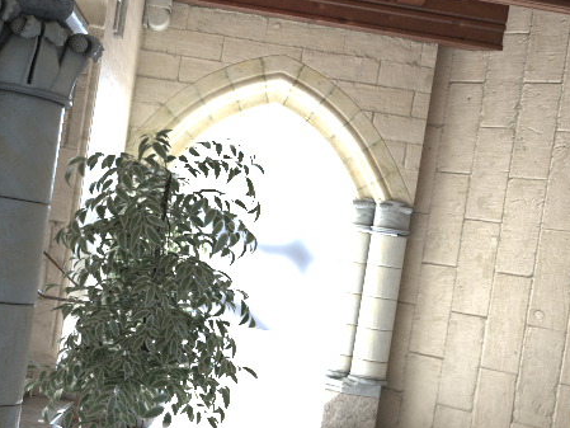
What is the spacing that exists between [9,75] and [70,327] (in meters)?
4.12

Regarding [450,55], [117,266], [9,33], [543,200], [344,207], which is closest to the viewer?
[9,33]

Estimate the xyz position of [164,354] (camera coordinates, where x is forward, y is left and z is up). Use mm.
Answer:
(3599, 388, -454)

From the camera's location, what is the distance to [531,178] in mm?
7867

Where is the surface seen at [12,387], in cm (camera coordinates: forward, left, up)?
(252, 62, -39)

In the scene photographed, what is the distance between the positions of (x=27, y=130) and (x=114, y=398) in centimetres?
129

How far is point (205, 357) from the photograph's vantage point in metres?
3.76

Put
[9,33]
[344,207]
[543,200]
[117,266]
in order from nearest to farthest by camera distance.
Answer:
[9,33] → [117,266] → [543,200] → [344,207]

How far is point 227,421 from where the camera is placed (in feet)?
26.7

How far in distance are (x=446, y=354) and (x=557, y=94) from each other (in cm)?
199

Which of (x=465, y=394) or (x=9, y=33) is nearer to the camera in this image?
(x=9, y=33)

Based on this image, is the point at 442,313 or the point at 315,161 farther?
the point at 315,161

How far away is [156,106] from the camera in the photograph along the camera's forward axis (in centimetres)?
815

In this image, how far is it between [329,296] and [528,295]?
104 inches

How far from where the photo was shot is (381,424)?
8.42 metres

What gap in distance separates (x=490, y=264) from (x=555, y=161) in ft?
2.78

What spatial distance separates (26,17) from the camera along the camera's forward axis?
2.44 m

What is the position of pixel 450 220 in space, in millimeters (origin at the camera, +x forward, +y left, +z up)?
(8256, -1208, -50)

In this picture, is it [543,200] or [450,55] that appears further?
[450,55]

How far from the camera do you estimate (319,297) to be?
33.0ft

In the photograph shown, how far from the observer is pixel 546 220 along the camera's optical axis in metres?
7.74

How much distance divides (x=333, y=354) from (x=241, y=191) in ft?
7.32

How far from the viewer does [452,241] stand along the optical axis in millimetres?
8219
